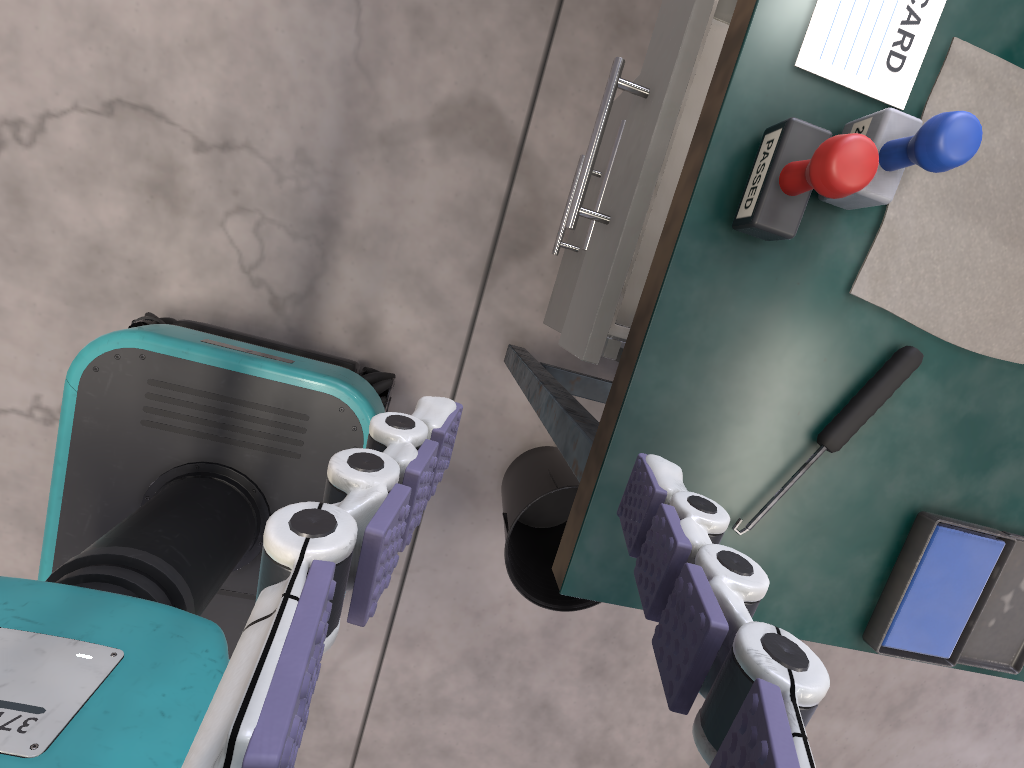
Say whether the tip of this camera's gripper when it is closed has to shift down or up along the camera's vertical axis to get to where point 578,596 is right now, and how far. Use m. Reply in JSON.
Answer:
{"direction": "down", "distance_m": 0.118}

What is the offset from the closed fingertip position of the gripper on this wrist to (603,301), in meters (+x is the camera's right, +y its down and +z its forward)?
(0.081, -0.109, 0.361)

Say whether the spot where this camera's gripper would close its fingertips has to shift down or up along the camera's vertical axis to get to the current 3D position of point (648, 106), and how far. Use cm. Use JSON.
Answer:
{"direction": "up", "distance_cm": 30.3}

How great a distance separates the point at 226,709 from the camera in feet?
0.205

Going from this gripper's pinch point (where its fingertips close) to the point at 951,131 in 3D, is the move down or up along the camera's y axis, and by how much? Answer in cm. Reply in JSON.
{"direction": "up", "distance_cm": 14.6}

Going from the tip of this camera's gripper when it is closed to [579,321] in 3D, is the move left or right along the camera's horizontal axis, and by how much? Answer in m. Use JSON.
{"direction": "right", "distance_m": 0.065}

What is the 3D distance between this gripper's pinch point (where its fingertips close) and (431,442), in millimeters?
35

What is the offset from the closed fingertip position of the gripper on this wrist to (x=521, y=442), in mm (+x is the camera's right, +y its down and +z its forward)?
(13, 99, 990)

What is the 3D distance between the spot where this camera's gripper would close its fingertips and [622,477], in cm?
21.2

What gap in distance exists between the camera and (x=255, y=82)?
3.054 ft

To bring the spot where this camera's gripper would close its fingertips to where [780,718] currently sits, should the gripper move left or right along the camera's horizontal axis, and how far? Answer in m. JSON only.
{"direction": "right", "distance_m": 0.031}

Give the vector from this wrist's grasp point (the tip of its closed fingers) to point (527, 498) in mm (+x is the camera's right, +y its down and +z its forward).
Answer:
(19, 171, 765)

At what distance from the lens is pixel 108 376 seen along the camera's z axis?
0.781 metres

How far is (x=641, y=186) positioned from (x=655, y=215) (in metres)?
0.099

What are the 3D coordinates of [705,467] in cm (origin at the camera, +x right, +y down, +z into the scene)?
(13.0, 5.6, 35.1)

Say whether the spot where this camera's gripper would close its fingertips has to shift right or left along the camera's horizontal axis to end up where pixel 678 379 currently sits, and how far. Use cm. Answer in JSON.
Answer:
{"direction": "right", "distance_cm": 9.9}

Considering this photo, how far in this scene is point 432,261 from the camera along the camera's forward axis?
3.391 feet

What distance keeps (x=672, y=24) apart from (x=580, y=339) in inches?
12.44

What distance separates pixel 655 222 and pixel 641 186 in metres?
0.101

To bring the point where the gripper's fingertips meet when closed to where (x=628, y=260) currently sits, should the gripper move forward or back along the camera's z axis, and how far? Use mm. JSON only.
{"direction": "forward", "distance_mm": 355}
